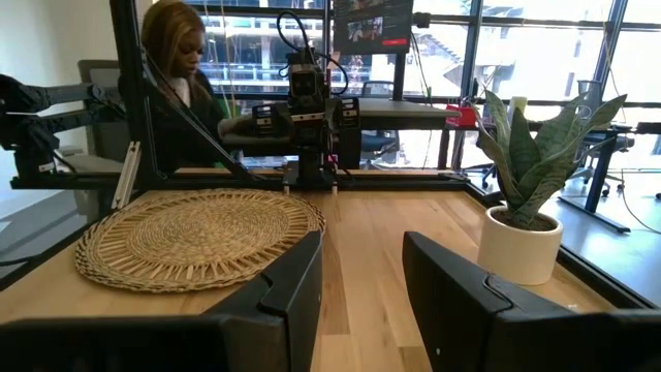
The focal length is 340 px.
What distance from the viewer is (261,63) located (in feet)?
10.381

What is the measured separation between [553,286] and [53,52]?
323.9 centimetres

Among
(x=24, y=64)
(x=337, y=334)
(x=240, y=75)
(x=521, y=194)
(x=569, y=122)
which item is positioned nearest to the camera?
(x=337, y=334)

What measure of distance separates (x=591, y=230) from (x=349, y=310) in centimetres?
304.3

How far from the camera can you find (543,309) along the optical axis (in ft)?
0.199

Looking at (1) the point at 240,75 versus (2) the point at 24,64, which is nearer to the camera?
(2) the point at 24,64

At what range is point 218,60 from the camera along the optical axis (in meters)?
3.143

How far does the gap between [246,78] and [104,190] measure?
2690 millimetres

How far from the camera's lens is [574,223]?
278.0 cm

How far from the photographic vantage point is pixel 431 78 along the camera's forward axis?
3345 millimetres

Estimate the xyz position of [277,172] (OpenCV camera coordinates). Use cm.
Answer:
(-15.2, -3.8, 84.4)

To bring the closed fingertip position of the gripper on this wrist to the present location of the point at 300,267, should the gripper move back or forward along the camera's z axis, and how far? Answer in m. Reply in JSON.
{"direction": "back", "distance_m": 0.032}

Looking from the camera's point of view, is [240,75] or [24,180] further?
[240,75]

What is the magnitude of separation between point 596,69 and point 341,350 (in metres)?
4.218

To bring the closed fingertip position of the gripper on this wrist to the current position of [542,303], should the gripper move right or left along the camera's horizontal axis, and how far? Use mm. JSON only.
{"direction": "right", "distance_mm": 28}

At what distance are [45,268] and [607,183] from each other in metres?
4.184

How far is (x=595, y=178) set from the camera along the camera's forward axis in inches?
118.08

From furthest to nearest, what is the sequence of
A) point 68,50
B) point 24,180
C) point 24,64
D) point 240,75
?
1. point 240,75
2. point 68,50
3. point 24,64
4. point 24,180

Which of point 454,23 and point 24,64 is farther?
point 454,23

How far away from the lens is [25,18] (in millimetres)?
2196

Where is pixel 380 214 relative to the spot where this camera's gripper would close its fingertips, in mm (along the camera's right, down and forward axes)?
(72, 34, 540)

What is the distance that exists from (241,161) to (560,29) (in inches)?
145.96

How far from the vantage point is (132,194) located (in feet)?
2.330

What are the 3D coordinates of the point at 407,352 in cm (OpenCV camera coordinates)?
(6.7, 16.0, 32.3)

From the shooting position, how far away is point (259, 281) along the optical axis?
7.0 cm

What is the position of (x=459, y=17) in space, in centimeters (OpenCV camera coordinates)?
(115.9, -162.9, 319.5)

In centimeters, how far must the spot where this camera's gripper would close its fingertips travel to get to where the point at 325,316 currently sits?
29.0
